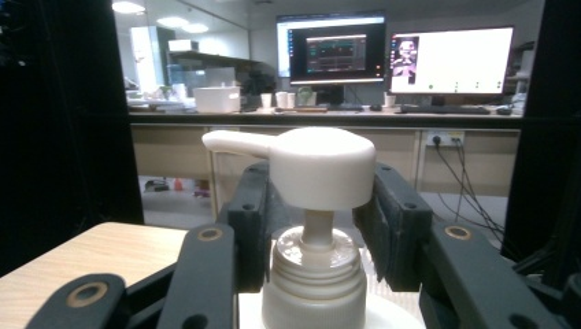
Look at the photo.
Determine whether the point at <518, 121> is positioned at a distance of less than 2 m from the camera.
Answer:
Yes
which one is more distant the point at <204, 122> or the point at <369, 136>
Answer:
point at <369, 136>
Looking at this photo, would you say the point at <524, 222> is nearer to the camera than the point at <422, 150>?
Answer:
Yes
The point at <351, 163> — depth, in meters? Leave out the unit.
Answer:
0.08
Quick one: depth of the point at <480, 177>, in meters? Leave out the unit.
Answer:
1.48
